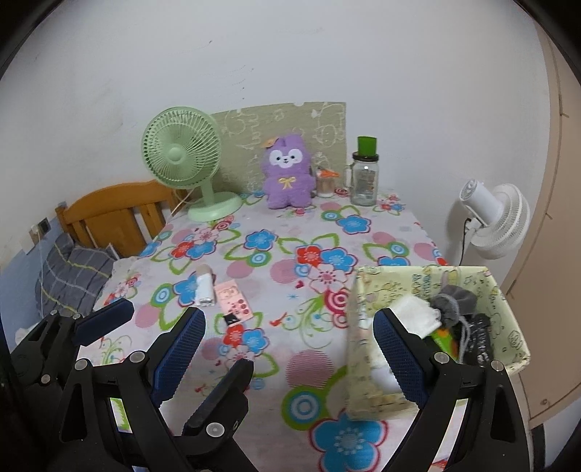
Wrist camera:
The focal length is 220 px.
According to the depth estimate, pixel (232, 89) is 53.0 cm from the camera.
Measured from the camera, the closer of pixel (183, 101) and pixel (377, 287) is pixel (377, 287).
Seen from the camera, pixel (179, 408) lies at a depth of 20.1 cm.
